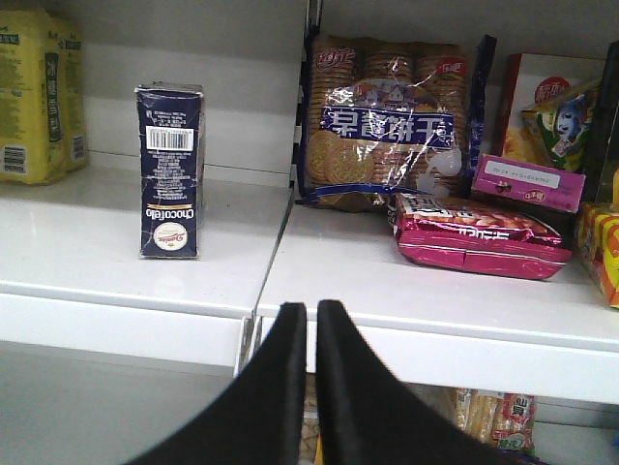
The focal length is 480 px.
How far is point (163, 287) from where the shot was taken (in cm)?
31.7

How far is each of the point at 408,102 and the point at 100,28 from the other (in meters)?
0.38

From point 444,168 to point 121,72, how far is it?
1.321 ft

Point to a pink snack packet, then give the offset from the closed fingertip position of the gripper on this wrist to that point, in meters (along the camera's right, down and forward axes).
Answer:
(479, 238), offset (0.127, -0.013, 0.237)

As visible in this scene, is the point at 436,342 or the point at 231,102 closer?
the point at 436,342

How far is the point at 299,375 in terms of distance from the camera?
0.281 ft

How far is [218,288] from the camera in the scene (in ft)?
1.06

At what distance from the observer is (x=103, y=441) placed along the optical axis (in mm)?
578

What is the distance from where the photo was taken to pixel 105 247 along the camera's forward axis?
0.37m

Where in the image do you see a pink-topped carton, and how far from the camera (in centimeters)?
(528,179), 41.2 centimeters

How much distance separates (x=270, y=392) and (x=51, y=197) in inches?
18.77

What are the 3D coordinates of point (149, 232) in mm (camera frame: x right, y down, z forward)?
(-115, 12, 345)

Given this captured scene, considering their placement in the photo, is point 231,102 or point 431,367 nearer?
point 431,367

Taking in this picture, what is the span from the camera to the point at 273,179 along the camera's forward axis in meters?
0.62

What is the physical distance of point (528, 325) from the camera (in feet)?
0.96

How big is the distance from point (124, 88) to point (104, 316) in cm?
38.6

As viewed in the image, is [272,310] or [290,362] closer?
[290,362]

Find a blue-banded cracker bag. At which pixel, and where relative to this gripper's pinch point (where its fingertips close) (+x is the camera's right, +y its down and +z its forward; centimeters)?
(387, 126), offset (8.2, -12.5, 38.3)

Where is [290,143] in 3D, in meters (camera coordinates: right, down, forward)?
(-0.023, -0.092, 0.607)

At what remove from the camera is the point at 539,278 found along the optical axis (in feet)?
1.19
